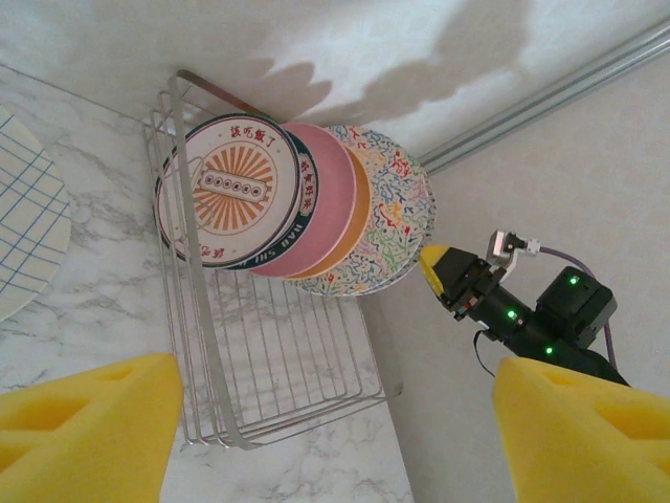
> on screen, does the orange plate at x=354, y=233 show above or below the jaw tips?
In the image, the orange plate at x=354, y=233 is above the jaw tips.
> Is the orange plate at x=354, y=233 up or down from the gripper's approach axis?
You'd move down.
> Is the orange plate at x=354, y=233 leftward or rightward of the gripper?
Right!
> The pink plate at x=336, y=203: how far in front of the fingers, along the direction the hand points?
It's 36.4 cm.
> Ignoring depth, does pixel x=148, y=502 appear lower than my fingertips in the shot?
Yes.
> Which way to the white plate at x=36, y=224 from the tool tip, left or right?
I'm going with left.
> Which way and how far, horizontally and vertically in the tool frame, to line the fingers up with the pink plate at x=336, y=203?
It's 0.4 cm left and 11.3 cm down in the gripper's frame.
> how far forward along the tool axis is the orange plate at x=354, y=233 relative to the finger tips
37.0 cm from the fingertips.
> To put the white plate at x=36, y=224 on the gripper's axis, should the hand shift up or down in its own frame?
Go down.
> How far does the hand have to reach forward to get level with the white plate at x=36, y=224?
About 26.1 cm.
